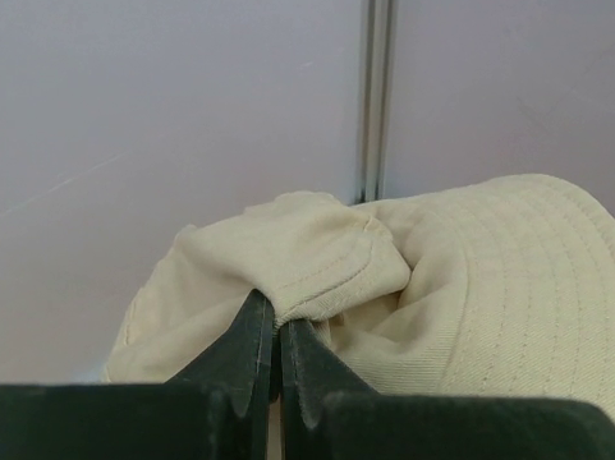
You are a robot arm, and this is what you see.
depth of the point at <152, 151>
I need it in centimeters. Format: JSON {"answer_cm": 47.2}
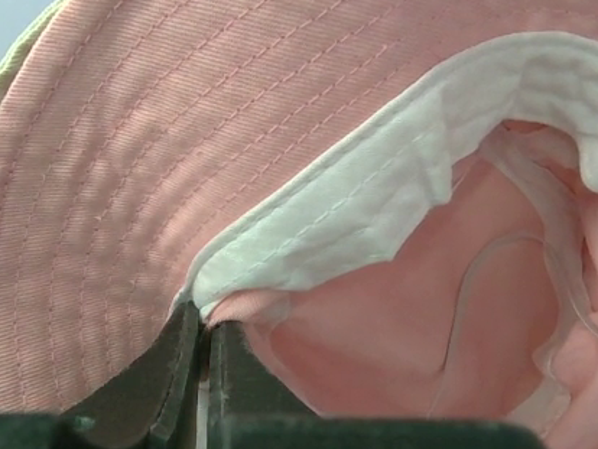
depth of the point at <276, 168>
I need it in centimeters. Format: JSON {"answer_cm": 12.9}
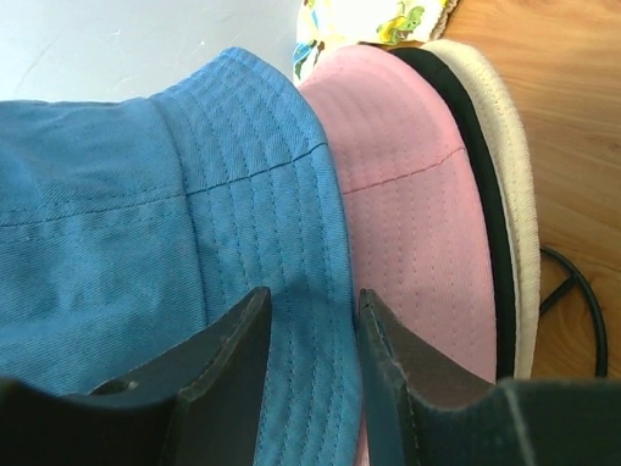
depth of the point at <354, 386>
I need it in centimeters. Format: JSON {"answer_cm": 14.4}
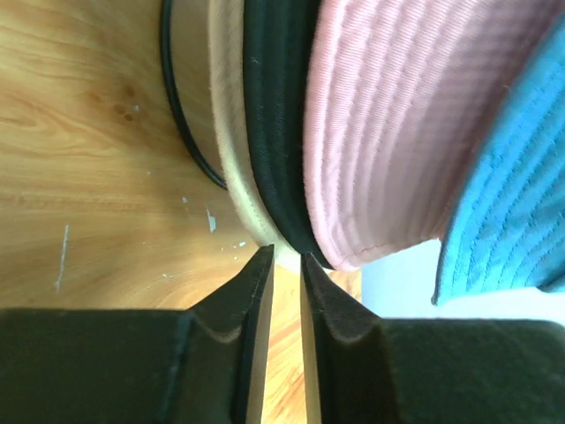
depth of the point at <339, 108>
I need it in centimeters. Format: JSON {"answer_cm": 9.4}
